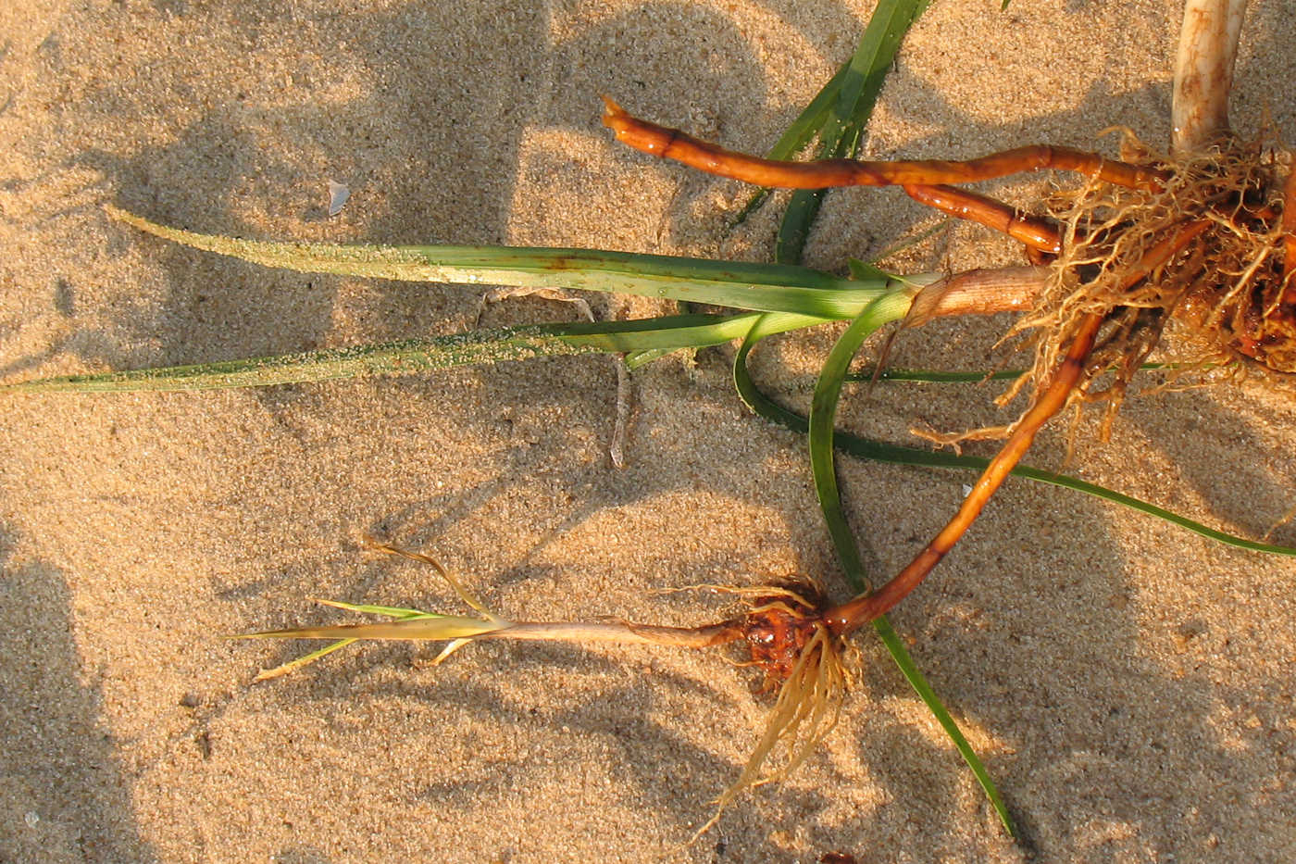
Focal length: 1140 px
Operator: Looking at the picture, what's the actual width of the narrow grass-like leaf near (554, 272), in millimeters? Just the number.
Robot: 8
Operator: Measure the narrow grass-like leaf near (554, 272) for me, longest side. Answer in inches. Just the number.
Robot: 7.0
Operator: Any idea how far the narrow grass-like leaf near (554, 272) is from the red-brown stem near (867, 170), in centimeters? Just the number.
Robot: 7.3
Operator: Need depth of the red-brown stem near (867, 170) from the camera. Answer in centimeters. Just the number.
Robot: 22.7
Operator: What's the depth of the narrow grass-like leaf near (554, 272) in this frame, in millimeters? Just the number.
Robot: 257
